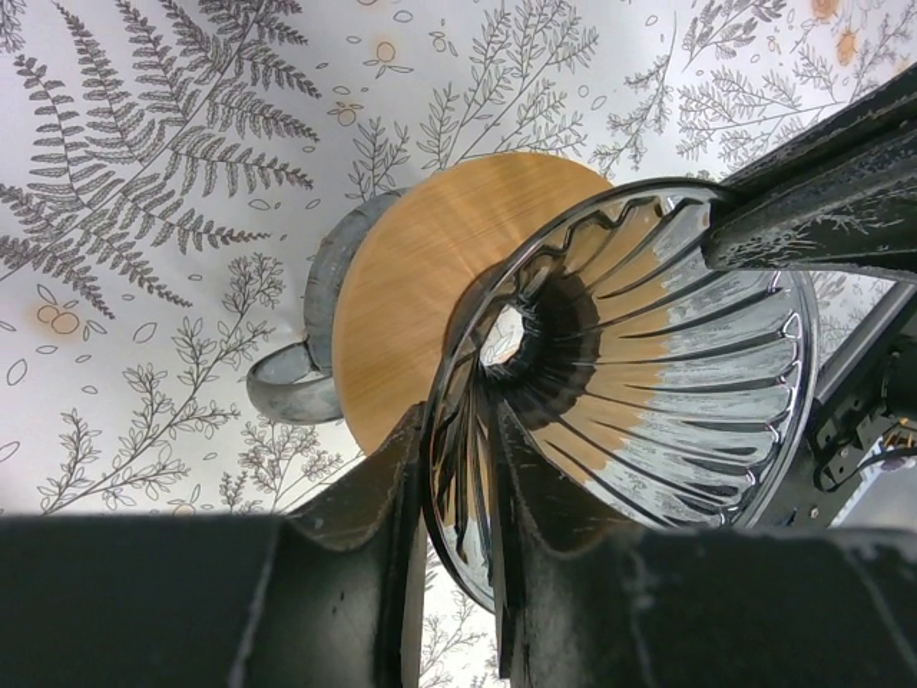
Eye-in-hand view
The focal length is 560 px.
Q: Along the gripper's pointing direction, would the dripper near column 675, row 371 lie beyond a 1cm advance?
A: yes
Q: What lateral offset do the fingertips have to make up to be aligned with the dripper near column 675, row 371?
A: From here, 65mm right.
